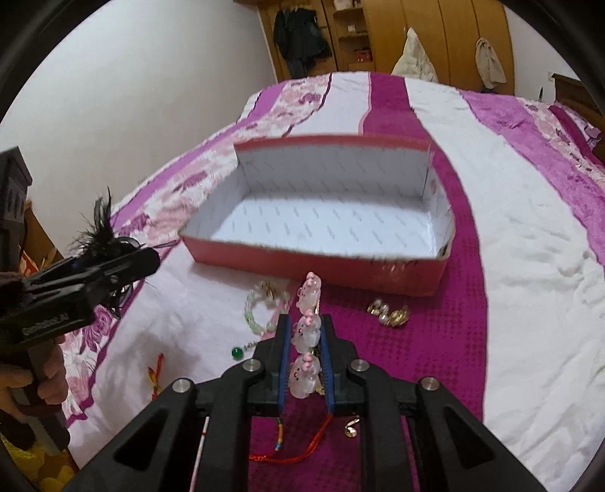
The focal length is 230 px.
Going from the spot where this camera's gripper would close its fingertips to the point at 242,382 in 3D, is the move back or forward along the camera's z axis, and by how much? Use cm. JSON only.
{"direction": "back", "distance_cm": 6.4}

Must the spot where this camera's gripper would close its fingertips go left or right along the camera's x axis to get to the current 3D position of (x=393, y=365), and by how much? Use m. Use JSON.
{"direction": "right", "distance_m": 0.065}

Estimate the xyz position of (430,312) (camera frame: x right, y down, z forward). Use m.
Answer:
(0.108, 0.042, 0.172)

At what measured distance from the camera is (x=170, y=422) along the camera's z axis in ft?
0.143

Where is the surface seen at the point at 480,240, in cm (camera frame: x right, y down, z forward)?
(20.2, -2.6, 20.6)

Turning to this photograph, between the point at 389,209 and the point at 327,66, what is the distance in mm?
3066

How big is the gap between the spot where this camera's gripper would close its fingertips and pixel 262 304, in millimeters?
90

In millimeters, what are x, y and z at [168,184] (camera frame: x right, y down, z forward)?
(-348, -203, 503)

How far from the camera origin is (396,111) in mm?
680

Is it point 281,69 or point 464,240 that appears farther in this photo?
point 281,69

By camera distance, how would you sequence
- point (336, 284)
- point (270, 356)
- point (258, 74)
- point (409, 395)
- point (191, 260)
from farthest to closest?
point (258, 74) → point (191, 260) → point (336, 284) → point (270, 356) → point (409, 395)

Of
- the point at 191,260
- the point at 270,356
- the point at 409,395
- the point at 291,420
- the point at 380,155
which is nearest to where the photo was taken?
the point at 409,395

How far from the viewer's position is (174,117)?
142.0 cm

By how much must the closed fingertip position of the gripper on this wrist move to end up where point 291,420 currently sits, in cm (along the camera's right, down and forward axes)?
(-0.9, 7.4, 0.6)

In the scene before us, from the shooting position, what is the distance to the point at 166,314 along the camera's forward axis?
0.221m

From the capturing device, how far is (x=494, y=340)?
13.5cm

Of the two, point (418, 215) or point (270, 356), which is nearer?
point (270, 356)

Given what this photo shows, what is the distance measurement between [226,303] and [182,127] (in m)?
2.001

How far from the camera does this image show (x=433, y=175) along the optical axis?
0.747ft

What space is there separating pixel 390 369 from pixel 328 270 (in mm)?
95

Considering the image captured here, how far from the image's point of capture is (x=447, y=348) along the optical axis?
146 millimetres

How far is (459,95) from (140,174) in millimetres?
2043

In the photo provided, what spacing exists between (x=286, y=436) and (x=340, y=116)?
2.661 ft

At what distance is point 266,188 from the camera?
35.2 centimetres

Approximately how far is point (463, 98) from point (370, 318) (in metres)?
1.154

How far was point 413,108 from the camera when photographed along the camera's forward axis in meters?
0.712

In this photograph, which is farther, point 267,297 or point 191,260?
point 191,260
